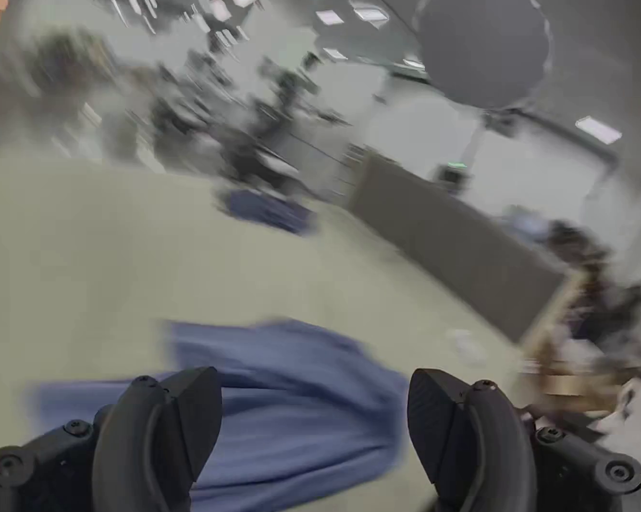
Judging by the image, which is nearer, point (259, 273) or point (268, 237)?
point (259, 273)

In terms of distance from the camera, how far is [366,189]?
143.1cm

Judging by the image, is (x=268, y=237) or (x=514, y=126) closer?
(x=268, y=237)

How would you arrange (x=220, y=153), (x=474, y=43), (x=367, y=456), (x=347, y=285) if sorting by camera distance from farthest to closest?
1. (x=220, y=153)
2. (x=474, y=43)
3. (x=347, y=285)
4. (x=367, y=456)

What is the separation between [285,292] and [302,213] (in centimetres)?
47.8

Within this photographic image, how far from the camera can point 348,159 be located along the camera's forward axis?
2.975m

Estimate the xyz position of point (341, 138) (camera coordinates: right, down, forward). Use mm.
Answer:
(254, -1413, 3078)

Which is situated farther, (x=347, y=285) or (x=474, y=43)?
(x=474, y=43)

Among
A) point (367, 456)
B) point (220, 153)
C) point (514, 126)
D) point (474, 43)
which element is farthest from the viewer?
point (514, 126)

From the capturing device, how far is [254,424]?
11.67 inches

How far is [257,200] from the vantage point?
0.926 metres

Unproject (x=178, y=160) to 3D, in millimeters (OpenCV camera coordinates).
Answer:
(-1660, -1122, 2790)

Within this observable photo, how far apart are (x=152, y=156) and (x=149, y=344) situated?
9.909ft

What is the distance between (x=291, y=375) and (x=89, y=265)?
1.367ft

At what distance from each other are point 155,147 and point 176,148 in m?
0.334

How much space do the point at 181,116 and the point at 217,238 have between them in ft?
12.144

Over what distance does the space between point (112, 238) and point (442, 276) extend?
1164mm

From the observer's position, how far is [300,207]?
3.379ft

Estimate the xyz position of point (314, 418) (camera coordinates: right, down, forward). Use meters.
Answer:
(-0.008, 0.225, 0.336)

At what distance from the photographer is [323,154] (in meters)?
3.362

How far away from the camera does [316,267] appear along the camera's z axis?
0.776 meters

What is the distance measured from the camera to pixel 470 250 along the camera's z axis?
1011 mm

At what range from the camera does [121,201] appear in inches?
24.75
